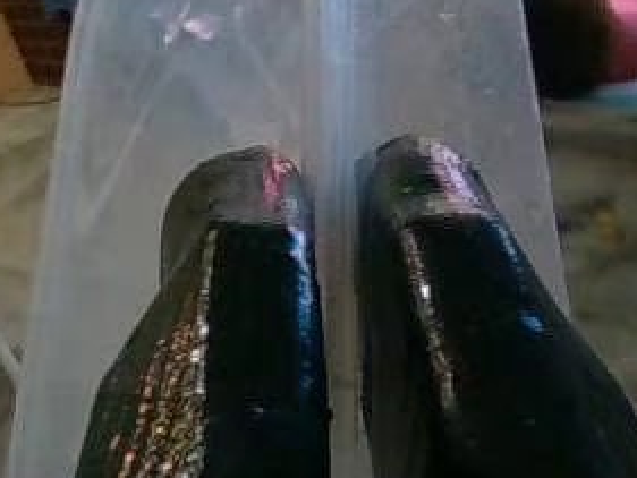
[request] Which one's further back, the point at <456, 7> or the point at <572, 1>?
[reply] The point at <572, 1>, I'd say.
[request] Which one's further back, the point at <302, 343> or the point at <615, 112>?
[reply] The point at <615, 112>, I'd say.
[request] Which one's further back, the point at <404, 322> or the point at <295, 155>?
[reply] The point at <295, 155>, I'd say.
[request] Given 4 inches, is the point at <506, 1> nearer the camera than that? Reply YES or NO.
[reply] NO.
